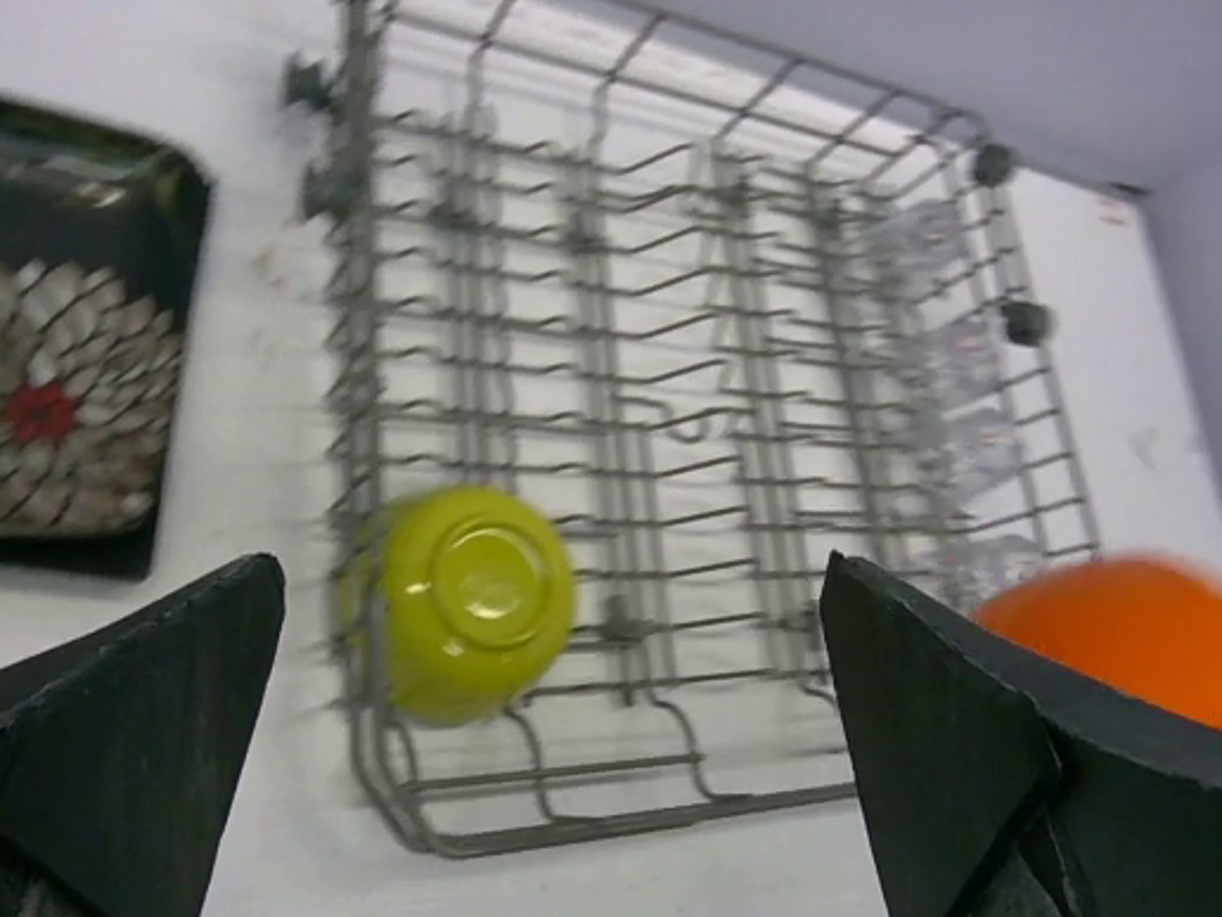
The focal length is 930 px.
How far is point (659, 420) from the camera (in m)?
0.547
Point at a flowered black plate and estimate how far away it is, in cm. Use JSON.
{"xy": [13, 247], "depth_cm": 39.7}
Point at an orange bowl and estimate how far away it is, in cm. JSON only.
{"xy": [1142, 624], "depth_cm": 19.3}
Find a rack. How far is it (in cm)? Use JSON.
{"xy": [680, 280], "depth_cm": 58.7}
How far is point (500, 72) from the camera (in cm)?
57.3
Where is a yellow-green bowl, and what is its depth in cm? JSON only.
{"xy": [474, 584], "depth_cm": 40.1}
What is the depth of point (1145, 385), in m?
0.805
